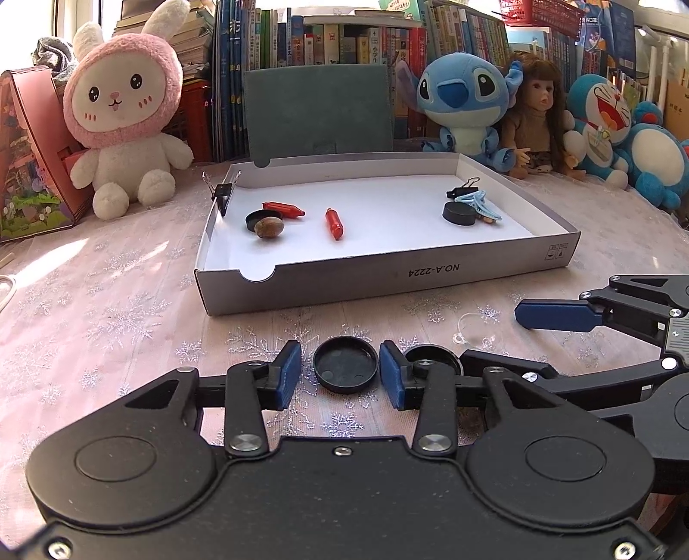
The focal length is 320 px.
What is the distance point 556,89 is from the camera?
407 millimetres

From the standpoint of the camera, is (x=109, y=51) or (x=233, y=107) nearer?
(x=109, y=51)

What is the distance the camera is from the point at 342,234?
0.264m

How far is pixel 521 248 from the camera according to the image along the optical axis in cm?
21.1

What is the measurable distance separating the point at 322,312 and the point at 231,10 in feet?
1.532

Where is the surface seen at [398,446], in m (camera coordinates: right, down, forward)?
(0.012, 0.036, 0.059)

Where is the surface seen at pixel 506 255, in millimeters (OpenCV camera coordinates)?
(119, -12, 211)

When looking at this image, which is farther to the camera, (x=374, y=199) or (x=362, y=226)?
(x=374, y=199)

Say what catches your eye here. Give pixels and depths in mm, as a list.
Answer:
- black cap [345,364]: 163 mm
- pink table cloth [108,310]: 189 mm
- tray [388,275]: 198 mm

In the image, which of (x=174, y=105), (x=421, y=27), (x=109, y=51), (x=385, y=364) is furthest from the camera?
(x=421, y=27)

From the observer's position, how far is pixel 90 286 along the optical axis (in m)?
0.209

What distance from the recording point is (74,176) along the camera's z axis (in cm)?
28.8

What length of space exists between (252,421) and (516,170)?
1.656 feet

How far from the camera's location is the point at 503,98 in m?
0.381

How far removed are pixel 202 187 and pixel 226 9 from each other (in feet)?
0.949

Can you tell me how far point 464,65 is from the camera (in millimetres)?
369

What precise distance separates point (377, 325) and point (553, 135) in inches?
21.17

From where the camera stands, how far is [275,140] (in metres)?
0.421
